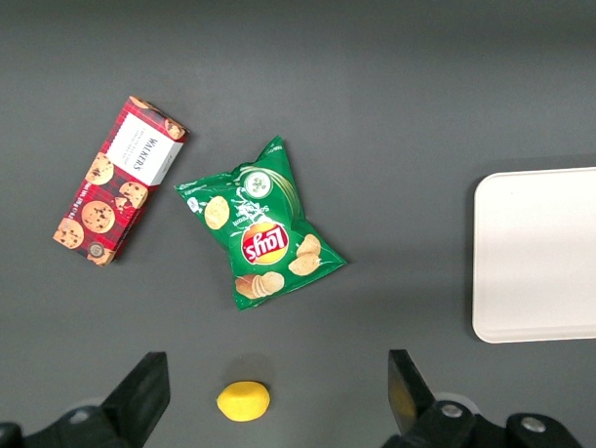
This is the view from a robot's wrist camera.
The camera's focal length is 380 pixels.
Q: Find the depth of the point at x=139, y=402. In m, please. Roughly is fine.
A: 0.12 m.
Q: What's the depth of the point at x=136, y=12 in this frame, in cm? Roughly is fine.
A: 50 cm.
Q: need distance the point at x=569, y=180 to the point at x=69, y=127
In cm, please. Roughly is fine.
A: 70 cm.
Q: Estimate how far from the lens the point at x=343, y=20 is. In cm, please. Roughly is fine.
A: 50 cm.
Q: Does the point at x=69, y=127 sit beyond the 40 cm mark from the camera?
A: Yes.
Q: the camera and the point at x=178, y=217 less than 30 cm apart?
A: No.
